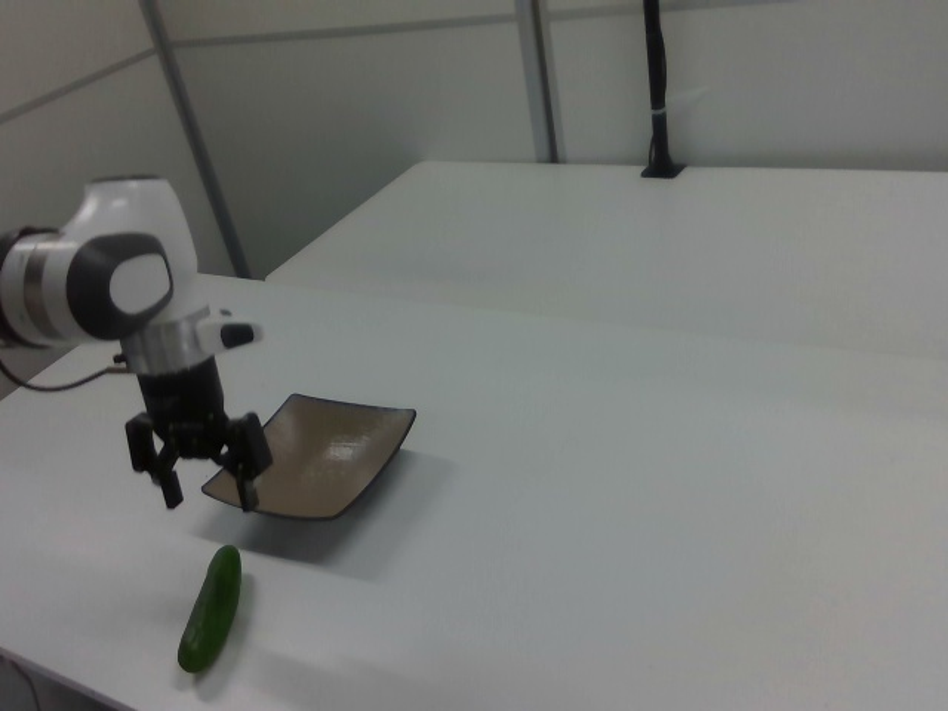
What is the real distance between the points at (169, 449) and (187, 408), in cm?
7.0
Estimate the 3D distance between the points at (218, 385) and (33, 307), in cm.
20.6
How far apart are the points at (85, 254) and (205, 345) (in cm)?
15.9
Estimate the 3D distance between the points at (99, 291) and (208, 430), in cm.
21.2
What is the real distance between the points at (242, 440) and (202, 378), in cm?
7.3
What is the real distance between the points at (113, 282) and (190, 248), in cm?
12.1
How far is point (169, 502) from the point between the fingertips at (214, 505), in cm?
4.8
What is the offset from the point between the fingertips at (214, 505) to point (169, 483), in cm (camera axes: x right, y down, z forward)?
-4.7, -2.4, 0.0
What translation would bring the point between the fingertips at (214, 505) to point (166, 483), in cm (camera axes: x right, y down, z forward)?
-4.9, -2.4, -0.5
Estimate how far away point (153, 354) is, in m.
0.844
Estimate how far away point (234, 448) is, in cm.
92.3
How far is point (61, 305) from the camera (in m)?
0.731
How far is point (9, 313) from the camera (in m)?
0.751
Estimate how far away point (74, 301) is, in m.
0.728
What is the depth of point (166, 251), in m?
0.821
